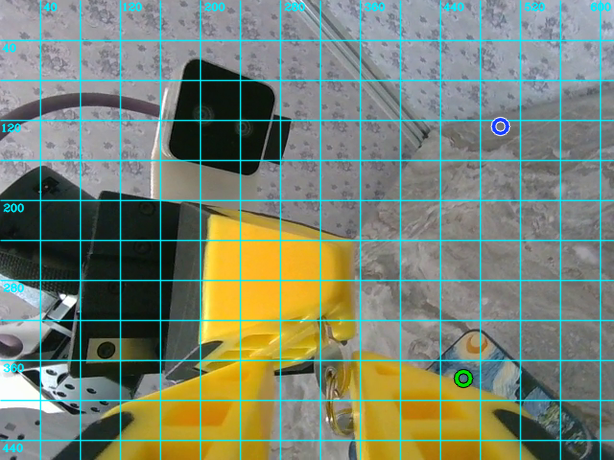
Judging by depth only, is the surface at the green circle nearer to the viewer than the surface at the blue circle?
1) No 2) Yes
2)
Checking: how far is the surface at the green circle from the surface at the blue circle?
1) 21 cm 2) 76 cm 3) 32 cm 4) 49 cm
4)
